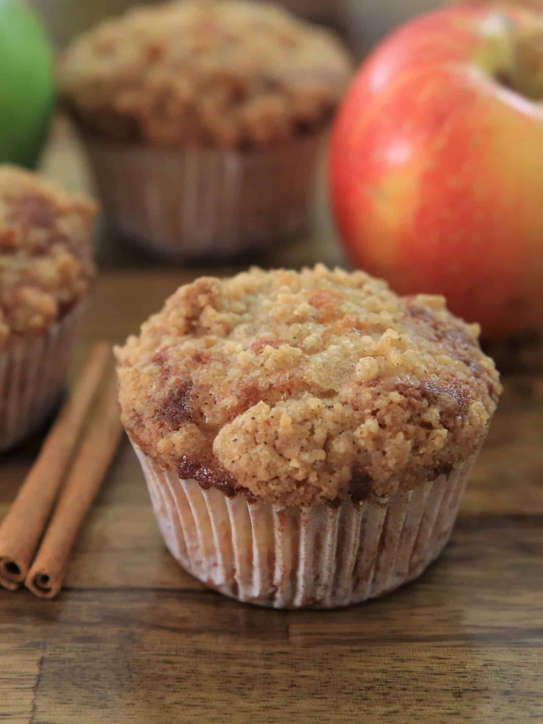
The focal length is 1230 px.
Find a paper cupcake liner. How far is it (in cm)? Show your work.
Pixel: (305, 539)
Edge pixels: (164, 536), (447, 539)
Apparent size = sqrt((447 - 164)^2 + (539 - 536)^2) = 283 px
True size ≈ 5.5 cm
Distance = focal length * true size / apparent size = 1230 * 5.5 / 283 = 23.9 cm
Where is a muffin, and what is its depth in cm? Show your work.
Pixel: (304, 430)
Edge pixels: (122, 413), (478, 447)
Apparent size = sqrt((478 - 122)^2 + (447 - 413)^2) = 358 px
True size ≈ 6.8 cm
Distance = focal length * true size / apparent size = 1230 * 6.8 / 358 = 23.4 cm
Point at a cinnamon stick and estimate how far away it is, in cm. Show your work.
Pixel: (77, 494)
Edge pixels: (40, 596), (116, 381)
Apparent size = sqrt((116 - 40)^2 + (596 - 381)^2) = 228 px
True size ≈ 5.0 cm
Distance = focal length * true size / apparent size = 1230 * 5.0 / 228 = 27.0 cm
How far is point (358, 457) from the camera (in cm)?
22.4
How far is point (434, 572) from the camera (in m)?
0.26
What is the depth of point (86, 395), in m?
0.30
